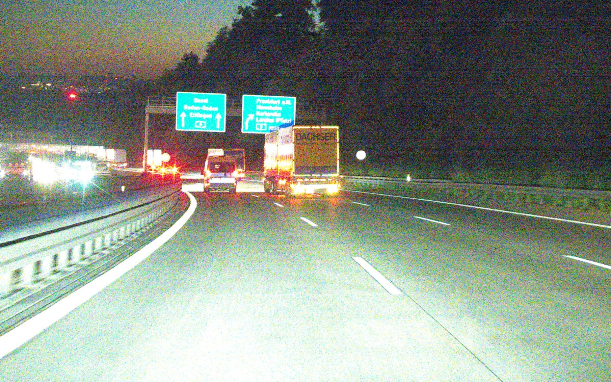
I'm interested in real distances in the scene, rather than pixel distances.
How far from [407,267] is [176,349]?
8.87 m

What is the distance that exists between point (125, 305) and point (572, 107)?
4718 centimetres

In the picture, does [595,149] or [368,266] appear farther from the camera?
[595,149]

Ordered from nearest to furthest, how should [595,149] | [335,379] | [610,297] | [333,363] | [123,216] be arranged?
[335,379], [333,363], [610,297], [123,216], [595,149]

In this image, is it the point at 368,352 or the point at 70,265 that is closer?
the point at 368,352

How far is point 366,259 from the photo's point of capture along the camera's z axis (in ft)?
66.0

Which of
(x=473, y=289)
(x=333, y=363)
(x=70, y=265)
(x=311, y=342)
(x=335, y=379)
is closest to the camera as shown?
(x=335, y=379)

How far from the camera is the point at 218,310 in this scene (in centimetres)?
1297

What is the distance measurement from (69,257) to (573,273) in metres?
7.73

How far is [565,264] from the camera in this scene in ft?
62.1

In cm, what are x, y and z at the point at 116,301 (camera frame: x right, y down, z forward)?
(-226, 131, 1383)

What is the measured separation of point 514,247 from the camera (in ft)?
75.5

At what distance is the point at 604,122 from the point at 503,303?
133ft

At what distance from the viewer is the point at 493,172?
6730cm

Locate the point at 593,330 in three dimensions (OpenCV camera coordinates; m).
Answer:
(2.79, 1.34, 11.21)

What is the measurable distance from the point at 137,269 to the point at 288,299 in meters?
4.74

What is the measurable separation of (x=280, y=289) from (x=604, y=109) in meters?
39.4

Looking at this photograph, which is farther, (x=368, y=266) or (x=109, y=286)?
(x=368, y=266)

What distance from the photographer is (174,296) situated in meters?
14.4

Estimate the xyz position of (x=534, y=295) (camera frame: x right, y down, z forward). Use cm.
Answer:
(286, 129, 1441)

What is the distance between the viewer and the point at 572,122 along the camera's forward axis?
56581mm

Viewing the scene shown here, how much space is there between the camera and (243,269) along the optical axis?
18326mm

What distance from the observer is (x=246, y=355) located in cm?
978
